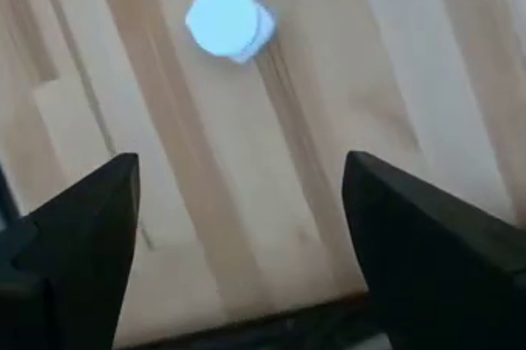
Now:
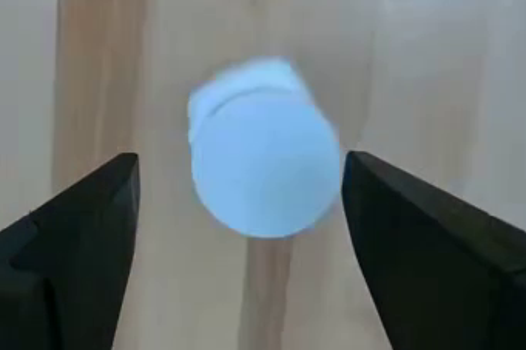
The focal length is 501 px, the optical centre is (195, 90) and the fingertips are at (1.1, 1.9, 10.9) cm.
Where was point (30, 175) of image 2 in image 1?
[133, 106]
